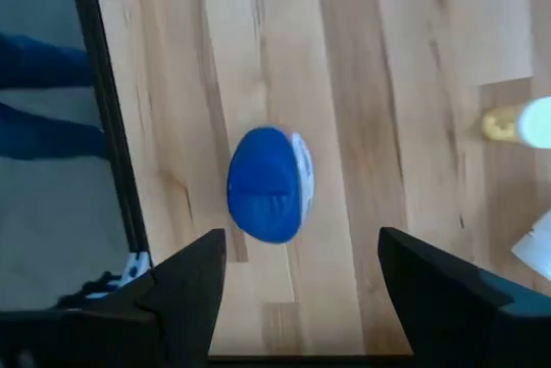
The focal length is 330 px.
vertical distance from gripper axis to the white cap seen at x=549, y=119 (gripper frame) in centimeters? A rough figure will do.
Up: 3 centimeters.
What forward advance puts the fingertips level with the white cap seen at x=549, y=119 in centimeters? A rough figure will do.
7 centimeters.
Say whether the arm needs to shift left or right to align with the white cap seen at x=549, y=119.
Right.
